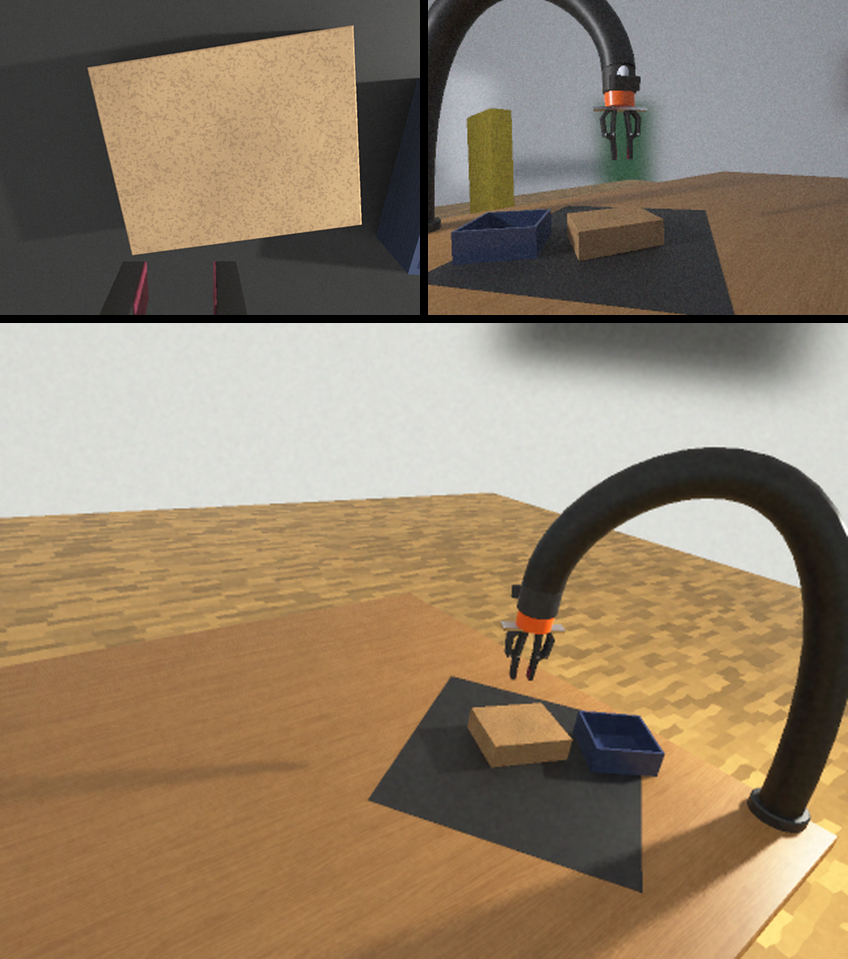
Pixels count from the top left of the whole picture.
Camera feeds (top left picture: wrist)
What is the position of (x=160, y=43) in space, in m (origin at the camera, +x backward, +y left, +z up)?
(-0.253, 0.033, 0.077)

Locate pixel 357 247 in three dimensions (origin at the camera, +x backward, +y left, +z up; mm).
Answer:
(-296, -117, -71)

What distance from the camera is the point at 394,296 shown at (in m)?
0.309

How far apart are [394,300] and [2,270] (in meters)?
0.322

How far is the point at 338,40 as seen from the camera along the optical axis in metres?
0.208

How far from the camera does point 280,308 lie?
0.313 metres

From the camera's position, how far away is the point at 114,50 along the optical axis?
25.4 cm

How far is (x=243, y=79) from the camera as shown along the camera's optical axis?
21.4 centimetres

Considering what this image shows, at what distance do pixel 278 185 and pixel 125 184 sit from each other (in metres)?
0.095

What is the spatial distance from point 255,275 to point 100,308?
13.2 cm

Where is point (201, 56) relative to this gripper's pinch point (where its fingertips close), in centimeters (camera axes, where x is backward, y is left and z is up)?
(-8.0, -0.5, 9.9)

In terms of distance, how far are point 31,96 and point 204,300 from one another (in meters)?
0.207

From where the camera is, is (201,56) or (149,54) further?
(149,54)

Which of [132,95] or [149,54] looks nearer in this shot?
[132,95]

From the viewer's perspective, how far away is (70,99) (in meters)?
0.264

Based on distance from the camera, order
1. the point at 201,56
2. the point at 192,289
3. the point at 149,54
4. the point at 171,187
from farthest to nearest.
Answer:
1. the point at 192,289
2. the point at 149,54
3. the point at 171,187
4. the point at 201,56

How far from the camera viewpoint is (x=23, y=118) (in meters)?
0.268

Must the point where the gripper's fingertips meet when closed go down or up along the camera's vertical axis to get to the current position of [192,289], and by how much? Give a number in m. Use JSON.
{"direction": "down", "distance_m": 0.066}

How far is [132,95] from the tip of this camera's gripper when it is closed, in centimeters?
12.2

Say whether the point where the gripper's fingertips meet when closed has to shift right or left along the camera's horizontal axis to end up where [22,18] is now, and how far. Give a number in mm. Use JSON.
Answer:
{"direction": "left", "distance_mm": 114}

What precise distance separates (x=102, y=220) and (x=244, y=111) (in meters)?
0.147

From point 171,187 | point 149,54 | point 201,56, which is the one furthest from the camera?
point 149,54

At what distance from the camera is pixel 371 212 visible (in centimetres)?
28.8

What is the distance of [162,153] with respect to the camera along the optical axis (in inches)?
8.93

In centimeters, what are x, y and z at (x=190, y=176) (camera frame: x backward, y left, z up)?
(-23.1, 1.2, -1.2)

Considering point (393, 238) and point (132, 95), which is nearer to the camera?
point (132, 95)

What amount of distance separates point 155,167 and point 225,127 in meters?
0.050
